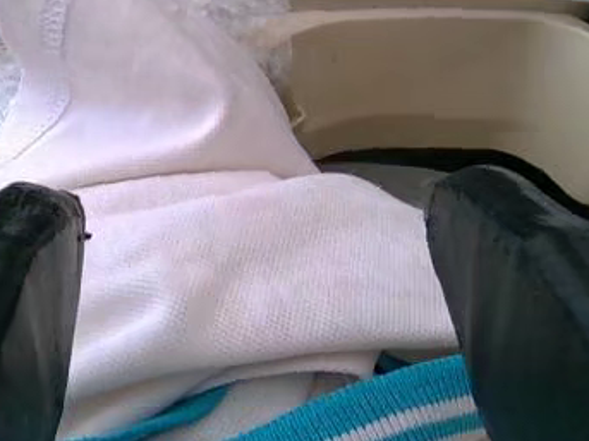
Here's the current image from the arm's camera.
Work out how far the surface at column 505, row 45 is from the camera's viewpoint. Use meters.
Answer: Its depth is about 0.428 m.
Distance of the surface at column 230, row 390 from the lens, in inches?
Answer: 6.5 in.
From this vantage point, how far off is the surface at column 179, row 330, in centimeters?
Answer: The surface at column 179, row 330 sits about 15.9 cm away.
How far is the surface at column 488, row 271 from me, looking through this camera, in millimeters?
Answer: The surface at column 488, row 271 sits about 88 mm away.
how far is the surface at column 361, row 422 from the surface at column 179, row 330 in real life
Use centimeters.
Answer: Roughly 4.4 cm in a straight line.
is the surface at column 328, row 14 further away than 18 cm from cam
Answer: Yes
